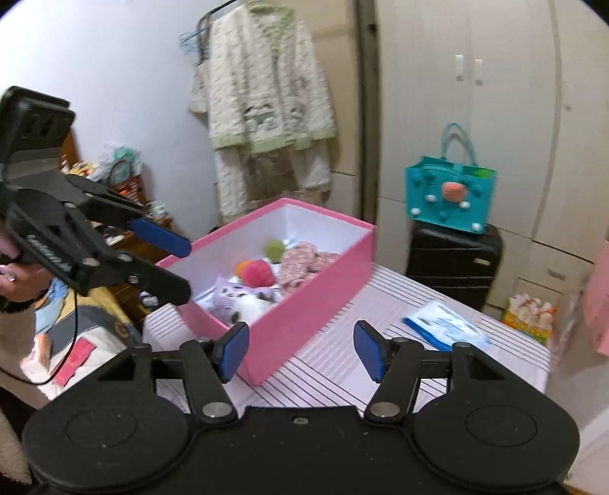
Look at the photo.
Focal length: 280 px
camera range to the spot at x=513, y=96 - 639 millimeters
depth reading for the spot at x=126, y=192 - 1077 millimeters
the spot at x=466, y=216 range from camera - 822 millimeters
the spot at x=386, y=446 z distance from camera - 45 millimeters
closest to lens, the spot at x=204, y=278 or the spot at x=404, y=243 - the spot at x=204, y=278
